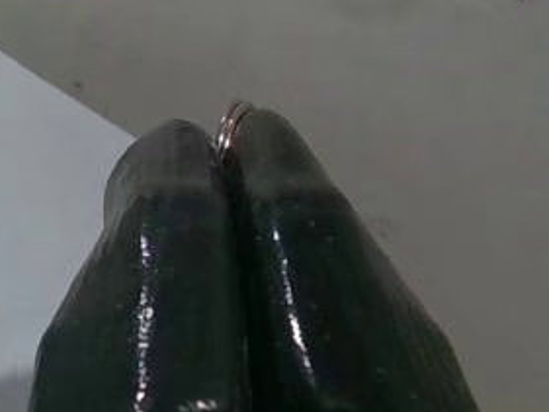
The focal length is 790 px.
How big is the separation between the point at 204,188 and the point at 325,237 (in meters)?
0.013

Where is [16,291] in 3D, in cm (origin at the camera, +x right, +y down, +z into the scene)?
(-12.8, 4.3, 38.9)

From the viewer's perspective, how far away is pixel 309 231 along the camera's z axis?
0.072 metres

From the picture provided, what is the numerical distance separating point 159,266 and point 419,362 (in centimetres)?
2.2

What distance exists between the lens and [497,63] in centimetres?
52.3

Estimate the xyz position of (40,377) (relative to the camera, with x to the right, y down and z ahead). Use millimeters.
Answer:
(-18, 14, 62)

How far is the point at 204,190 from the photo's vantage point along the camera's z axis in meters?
0.077

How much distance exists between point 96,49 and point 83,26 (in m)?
0.034

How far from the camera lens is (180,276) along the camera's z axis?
0.217ft

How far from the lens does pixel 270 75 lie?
2.213 feet

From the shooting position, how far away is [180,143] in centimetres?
9.0

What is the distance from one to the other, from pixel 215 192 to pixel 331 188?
11 millimetres

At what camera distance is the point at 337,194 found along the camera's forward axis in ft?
0.258

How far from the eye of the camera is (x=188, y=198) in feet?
0.243

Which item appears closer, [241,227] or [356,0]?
[241,227]

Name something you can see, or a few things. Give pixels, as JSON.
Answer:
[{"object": "thin metal ring", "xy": [231, 120]}]
